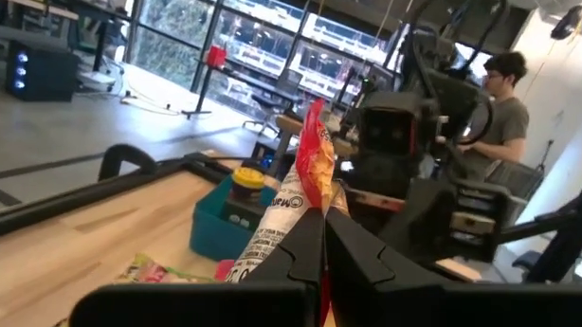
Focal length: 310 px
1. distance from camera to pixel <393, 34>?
414.4 cm
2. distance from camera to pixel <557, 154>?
347.1 cm
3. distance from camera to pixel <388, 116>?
24.3 cm
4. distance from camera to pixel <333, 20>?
428.4 cm
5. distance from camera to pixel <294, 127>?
193.7 cm
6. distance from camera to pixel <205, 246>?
42.1 cm
